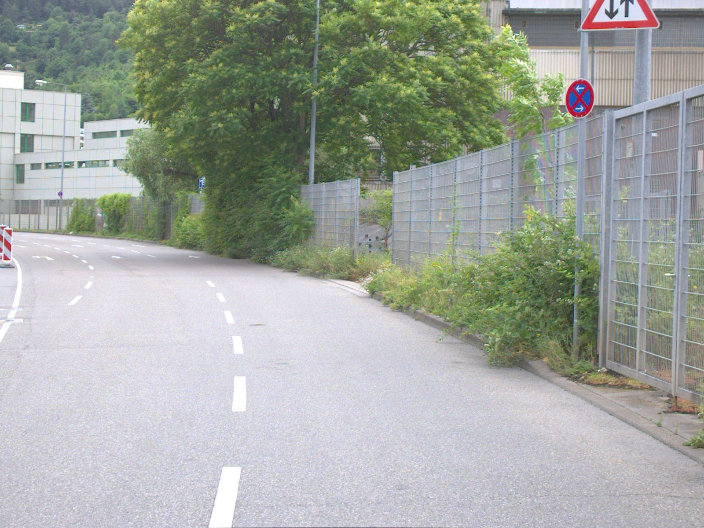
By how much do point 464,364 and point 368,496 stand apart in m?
8.50

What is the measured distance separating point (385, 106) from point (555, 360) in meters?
37.2

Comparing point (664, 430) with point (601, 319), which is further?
point (601, 319)

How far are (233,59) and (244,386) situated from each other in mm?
35118

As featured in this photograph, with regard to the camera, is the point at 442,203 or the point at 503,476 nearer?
the point at 503,476

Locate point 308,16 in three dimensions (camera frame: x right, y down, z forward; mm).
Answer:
(-1596, -9071, 55531)

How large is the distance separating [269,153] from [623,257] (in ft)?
131

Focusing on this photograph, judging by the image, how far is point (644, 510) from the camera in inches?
336

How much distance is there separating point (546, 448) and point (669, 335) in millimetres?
2930

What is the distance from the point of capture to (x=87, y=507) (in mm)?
8362

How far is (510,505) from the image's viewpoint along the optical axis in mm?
8683

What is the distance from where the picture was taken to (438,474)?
31.6 feet

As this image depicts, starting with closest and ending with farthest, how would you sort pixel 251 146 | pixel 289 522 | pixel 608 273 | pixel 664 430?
1. pixel 289 522
2. pixel 664 430
3. pixel 608 273
4. pixel 251 146

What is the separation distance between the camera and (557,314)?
54.4ft

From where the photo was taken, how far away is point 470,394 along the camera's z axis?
14297mm

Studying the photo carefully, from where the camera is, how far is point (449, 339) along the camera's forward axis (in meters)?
20.8

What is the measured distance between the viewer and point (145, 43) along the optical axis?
51156mm

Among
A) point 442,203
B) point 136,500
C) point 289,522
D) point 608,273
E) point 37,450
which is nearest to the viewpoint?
point 289,522

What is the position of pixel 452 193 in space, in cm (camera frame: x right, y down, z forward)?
(180, -125, 2695)

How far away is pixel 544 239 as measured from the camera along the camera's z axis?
17.9m

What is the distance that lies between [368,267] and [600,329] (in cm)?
2394

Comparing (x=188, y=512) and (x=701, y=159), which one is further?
(x=701, y=159)

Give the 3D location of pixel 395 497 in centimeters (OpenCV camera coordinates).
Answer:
(25, 134, 869)
